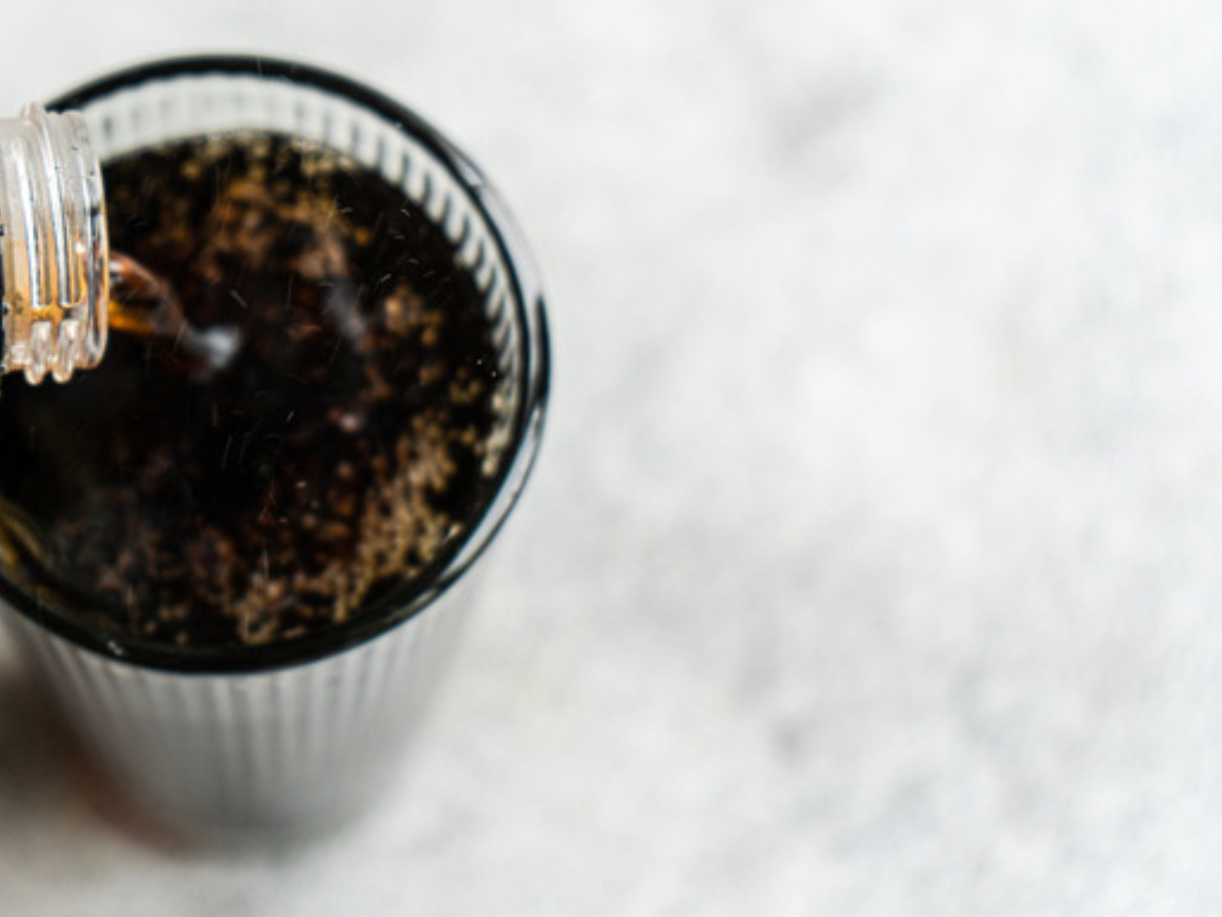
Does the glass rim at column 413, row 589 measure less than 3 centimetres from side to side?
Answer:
no
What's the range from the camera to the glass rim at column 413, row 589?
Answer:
29.7 centimetres
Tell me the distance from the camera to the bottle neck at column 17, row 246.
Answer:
27.7 centimetres
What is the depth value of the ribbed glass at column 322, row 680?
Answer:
31.0 centimetres
